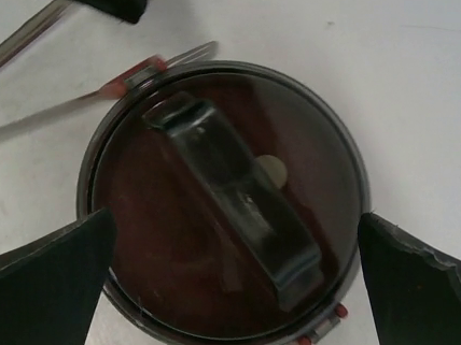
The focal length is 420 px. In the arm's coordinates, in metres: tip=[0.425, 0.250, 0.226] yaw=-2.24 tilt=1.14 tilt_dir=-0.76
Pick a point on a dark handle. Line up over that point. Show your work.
Dark handle: pixel (278, 239)
Spot straight below the gripper: (219, 235)
Gap right in the picture ≈ 0.022 m
Gap up in the picture ≈ -0.003 m
Picture right, in the arm's axes = (cos(yaw), sin(yaw)) = (cos(-2.24), sin(-2.24)) = (-0.620, -0.784)
Picture up, in the arm's axes = (-sin(yaw), cos(yaw)) = (0.784, -0.620)
Move = gap right · picture right + gap up · picture up = 0.022 · (-0.620, -0.784) + (-0.003) · (0.784, -0.620) = (-0.016, -0.015) m
New position = tip + move = (0.425, 0.250) + (-0.016, -0.015) = (0.409, 0.235) m
Length of the move = √((-0.016)² + (-0.015)²) = 0.022 m
Lined up already (within 0.02 m)? 0.022 ≥ 0.02, so no
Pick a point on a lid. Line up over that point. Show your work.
Lid: pixel (227, 174)
Spot straight below the gripper: (219, 235)
Gap right in the picture ≈ 0.000 m
Gap up in the picture ≈ 0.023 m
Picture right, in the arm's axes = (cos(yaw), sin(yaw)) = (cos(-2.24), sin(-2.24)) = (-0.620, -0.784)
Picture up, in the arm's axes = (-sin(yaw), cos(yaw)) = (0.784, -0.620)
Move = gap right · picture right + gap up · picture up = 0.000 · (-0.620, -0.784) + 0.023 · (0.784, -0.620) = (0.018, -0.014) m
New position = tip + move = (0.425, 0.250) + (0.018, -0.014) = (0.443, 0.236) m
Length of the move = √(0.018² + (-0.014)²) = 0.023 m
Lined up already (within 0.02 m)? 0.023 ≥ 0.02, so no
